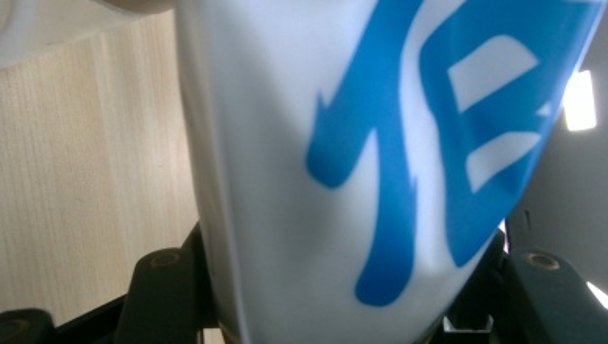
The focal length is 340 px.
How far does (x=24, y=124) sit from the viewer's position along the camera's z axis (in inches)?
5.05

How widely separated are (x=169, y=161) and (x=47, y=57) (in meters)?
0.080

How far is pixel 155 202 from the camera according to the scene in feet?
0.617

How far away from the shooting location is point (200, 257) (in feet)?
0.256

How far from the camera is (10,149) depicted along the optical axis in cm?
12.2

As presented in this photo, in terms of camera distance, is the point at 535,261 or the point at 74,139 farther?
the point at 74,139

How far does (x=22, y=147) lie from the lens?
0.127 m

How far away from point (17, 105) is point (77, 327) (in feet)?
0.349

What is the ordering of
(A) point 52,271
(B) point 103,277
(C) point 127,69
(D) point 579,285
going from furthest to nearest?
(C) point 127,69 > (B) point 103,277 > (A) point 52,271 > (D) point 579,285

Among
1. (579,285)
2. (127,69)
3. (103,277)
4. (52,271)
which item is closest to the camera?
(579,285)

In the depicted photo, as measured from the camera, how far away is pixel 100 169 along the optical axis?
158mm

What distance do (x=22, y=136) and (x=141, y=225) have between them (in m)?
0.068

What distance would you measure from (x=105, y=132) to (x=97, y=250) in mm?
57

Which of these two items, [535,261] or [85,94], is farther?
[85,94]

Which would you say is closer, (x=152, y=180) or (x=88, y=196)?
(x=88, y=196)

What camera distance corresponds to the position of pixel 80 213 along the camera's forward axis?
145 mm

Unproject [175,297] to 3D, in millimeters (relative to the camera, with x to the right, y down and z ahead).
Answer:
(-24, 23, 62)

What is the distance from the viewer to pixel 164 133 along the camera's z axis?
0.667 feet

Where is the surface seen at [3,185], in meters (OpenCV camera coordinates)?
(-0.107, 0.005, 0.119)

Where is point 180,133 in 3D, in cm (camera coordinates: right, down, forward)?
(-7.9, -2.5, 21.7)

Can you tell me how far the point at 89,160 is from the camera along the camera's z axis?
0.501ft

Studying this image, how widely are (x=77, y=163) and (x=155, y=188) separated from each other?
47 mm
